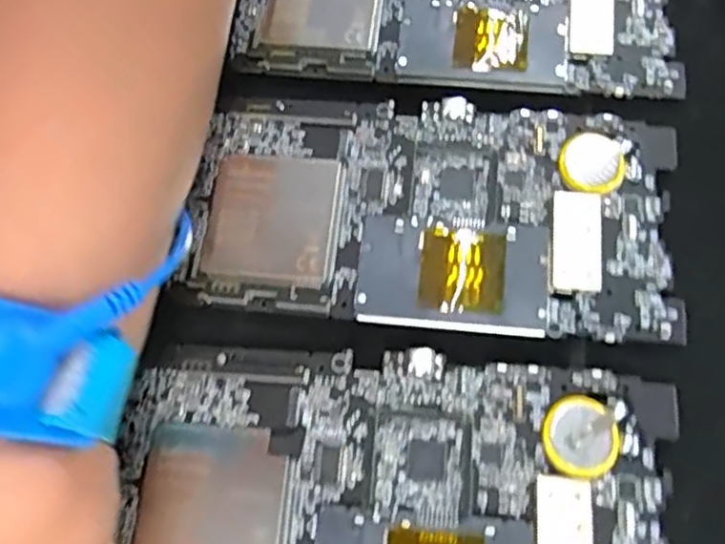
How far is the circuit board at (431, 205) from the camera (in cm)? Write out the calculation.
Endpoints: (190, 198), (665, 244)
True span ≈ 14.8 cm
Apparent span = √((665 − 190)² + (244 − 198)²) = 477 px
Focal length ≈ 710 px
Distance from the camera = focal length × true span / apparent span = 710 × 14.8 / 477 = 22.0 cm
